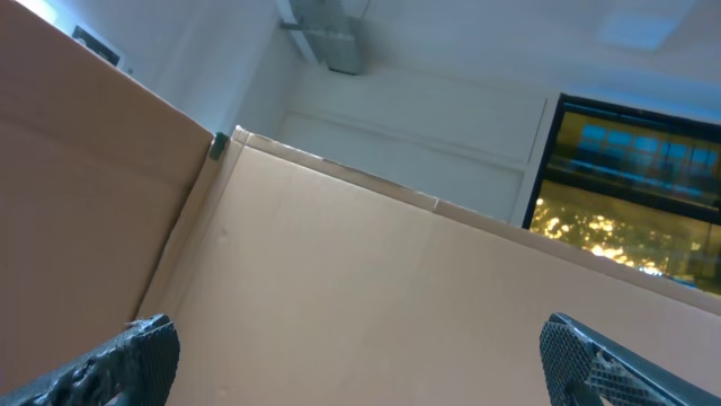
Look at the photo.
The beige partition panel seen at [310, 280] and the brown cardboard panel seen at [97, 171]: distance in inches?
17.7
